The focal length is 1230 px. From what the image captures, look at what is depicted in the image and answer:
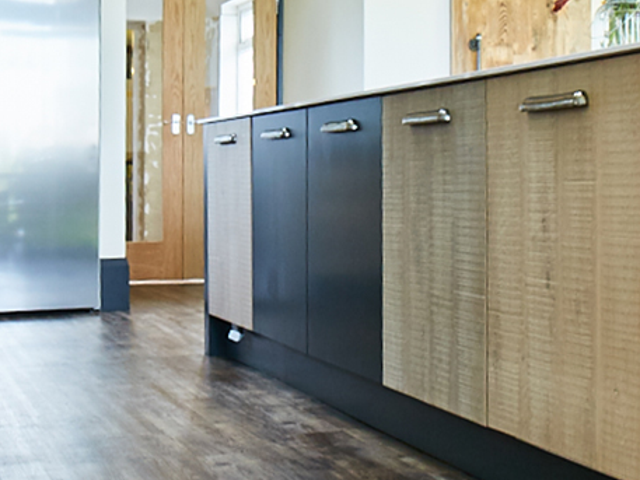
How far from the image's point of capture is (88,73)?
613 cm

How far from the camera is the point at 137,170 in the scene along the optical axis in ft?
26.7

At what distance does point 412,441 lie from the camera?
2.87 m

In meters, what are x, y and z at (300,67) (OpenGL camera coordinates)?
(-0.12, 1.09, -7.86)

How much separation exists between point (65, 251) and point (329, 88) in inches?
79.7

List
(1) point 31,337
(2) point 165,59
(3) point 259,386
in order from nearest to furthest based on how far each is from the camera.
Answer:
(3) point 259,386 → (1) point 31,337 → (2) point 165,59

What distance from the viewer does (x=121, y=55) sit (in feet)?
20.6

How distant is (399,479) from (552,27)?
5.20m

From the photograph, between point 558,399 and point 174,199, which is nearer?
point 558,399

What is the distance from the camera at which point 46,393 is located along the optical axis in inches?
146

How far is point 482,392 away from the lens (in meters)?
2.41

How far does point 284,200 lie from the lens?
3663 millimetres

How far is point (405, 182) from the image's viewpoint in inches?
109

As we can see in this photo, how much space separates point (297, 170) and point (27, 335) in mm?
2122

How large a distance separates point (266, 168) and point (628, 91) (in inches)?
81.5

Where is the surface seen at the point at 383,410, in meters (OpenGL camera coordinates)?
(0.16, -0.42, -3.04)

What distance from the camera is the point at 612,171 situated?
6.30ft

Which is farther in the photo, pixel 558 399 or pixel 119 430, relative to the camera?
pixel 119 430

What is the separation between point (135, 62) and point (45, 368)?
419 centimetres

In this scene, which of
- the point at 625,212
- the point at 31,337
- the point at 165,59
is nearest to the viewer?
the point at 625,212

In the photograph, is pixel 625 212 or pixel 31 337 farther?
pixel 31 337

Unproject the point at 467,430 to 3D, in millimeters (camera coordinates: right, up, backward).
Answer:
(313, -404, -2590)

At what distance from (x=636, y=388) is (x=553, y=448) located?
11.8 inches
